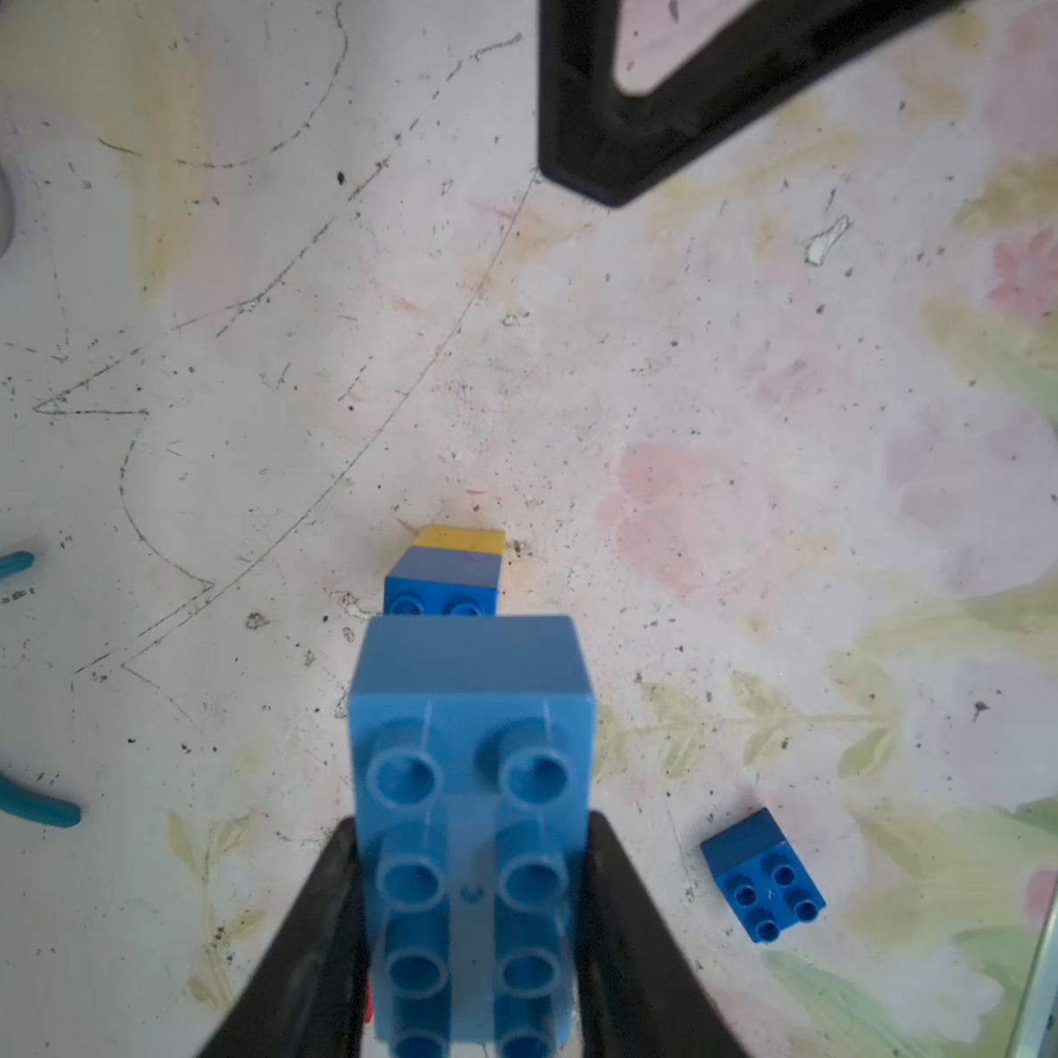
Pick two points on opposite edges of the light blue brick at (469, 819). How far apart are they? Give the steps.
Real span ≈ 3.0 cm
Edges: (355, 819), (588, 819)
Span in pixels = 588 - 355 = 233 px
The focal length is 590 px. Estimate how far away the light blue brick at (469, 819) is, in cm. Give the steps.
Distance = focal length * real span / span in pixels = 590 * 3.0 / 233 = 7.6 cm
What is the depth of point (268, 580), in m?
0.249
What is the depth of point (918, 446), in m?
0.219
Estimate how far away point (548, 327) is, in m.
0.224
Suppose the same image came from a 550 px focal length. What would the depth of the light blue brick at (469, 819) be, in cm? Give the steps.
Distance = focal length * real span / span in pixels = 550 * 3.0 / 233 = 7.1 cm
